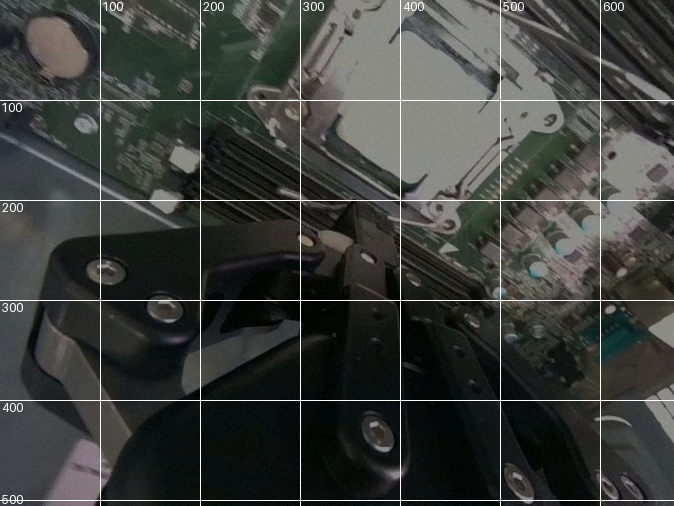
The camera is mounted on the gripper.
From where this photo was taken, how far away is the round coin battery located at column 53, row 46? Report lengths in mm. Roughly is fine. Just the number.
142
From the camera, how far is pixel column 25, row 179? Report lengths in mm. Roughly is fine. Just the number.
160
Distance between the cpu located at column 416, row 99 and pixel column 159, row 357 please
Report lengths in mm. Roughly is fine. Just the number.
122
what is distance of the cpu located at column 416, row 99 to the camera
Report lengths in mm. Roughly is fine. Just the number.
148
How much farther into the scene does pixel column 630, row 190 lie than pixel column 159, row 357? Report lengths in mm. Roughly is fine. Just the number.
105
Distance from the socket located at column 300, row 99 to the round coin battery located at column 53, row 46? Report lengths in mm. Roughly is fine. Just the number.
87
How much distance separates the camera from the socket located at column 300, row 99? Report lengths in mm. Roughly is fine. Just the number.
151
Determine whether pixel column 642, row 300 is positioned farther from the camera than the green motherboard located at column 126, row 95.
yes
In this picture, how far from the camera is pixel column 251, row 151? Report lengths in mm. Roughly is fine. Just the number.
165
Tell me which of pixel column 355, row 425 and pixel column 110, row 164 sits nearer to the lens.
pixel column 355, row 425
